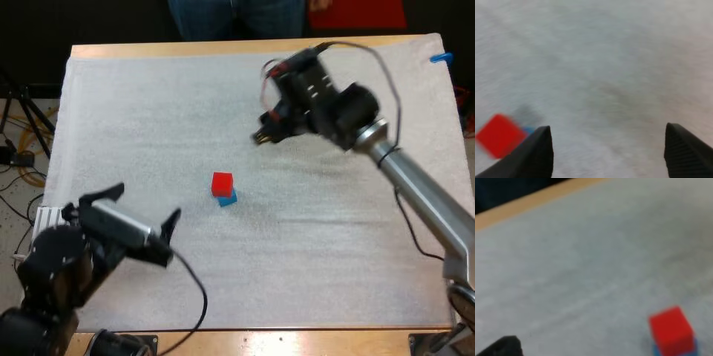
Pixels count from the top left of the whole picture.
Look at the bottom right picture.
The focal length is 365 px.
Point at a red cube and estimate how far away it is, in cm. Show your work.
Pixel: (671, 332)
Endpoints: (663, 312), (681, 354)
Span in the image = sqrt((681 - 663)**2 + (354 - 312)**2) = 46 px
Actual span ~ 5.0 cm
Depth = focal length * actual span / span in the image = 365 * 5.0 / 46 = 39.7 cm
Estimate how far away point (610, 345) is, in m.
0.452
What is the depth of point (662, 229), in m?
0.576
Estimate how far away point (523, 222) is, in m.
0.612
